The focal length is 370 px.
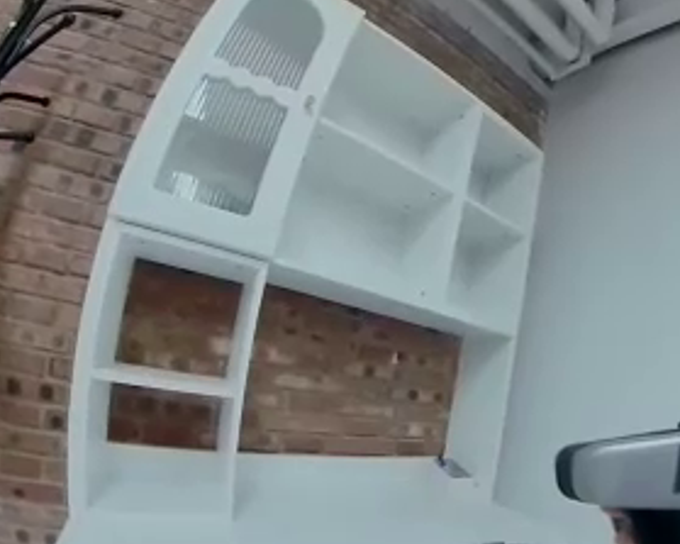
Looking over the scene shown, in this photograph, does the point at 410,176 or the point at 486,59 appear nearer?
the point at 410,176

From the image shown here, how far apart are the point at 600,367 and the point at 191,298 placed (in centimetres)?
119.7

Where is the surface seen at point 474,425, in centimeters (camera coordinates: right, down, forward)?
(39.3, 47.6, 102.9)

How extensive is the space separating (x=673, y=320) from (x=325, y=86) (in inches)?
43.37

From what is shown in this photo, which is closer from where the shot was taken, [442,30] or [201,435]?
[201,435]

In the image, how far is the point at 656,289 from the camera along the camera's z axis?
0.841 metres

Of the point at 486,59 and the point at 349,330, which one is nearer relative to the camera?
the point at 349,330

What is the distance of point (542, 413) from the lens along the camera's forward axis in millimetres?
1076

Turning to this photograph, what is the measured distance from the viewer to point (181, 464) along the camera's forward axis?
0.831 meters

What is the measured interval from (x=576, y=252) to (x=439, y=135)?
0.647 meters

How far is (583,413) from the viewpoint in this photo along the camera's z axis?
927 mm

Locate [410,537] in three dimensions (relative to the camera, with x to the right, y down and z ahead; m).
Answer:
(0.104, 0.539, 0.633)

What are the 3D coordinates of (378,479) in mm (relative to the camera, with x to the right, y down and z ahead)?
(78, 598, 987)

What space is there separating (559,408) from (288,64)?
48.72 inches

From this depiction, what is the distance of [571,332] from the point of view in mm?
1081

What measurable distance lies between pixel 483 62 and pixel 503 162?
639mm

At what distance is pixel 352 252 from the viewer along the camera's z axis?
1094 mm

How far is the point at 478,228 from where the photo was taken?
108.9 cm

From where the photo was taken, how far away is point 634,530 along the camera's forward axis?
0.102 meters

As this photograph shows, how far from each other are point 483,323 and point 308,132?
24.43 inches

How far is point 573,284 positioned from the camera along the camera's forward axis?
44.98 inches
